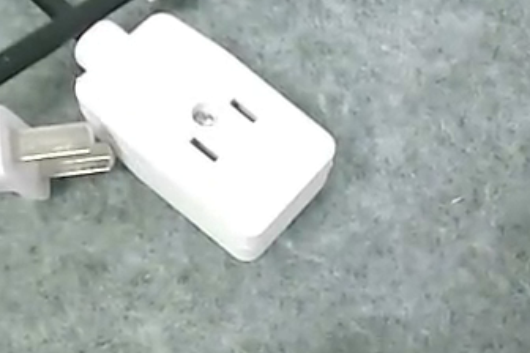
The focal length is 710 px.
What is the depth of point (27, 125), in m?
0.15
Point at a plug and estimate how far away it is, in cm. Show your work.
Pixel: (204, 131)
Edge pixels: (144, 181), (241, 63)
Apparent size = √((241 - 144)² + (181 - 63)²) = 153 px
Actual size ≈ 3.3 cm
Depth = focal length · actual size / apparent size = 710 · 3.3 / 153 = 15.3 cm
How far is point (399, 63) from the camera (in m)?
0.18
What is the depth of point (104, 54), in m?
0.15
